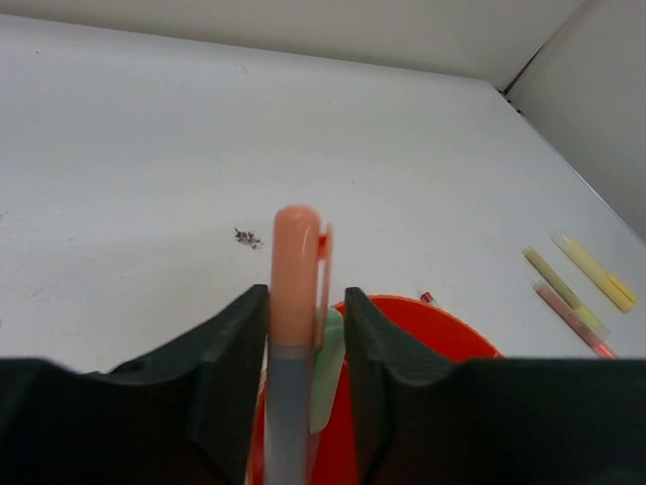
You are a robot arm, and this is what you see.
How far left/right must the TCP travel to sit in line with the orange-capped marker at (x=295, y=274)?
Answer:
Left 0.002 meters
